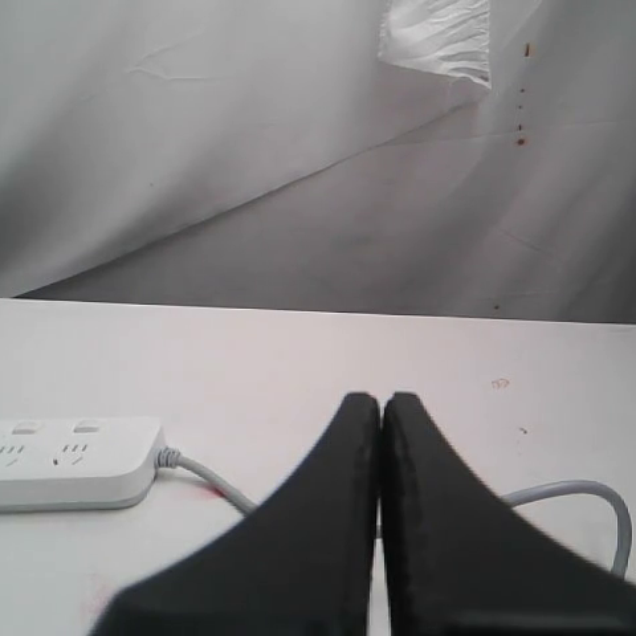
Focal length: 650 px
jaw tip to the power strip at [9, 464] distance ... 38 cm
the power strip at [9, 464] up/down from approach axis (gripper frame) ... 17 cm down
